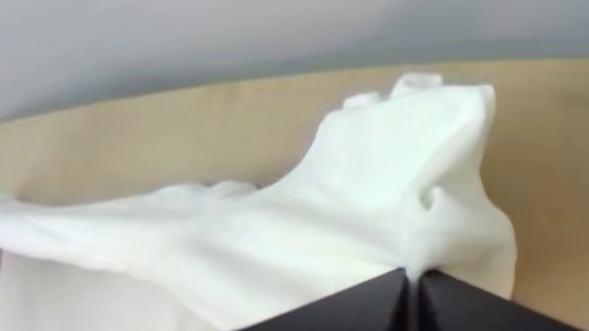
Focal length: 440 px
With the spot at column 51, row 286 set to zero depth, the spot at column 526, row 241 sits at -15 centimeters.
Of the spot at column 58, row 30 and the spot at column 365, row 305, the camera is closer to the spot at column 365, row 305.
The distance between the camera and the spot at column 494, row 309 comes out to 6 centimeters.
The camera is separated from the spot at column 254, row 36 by 41 centimeters.
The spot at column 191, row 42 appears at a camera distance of 43 centimeters.
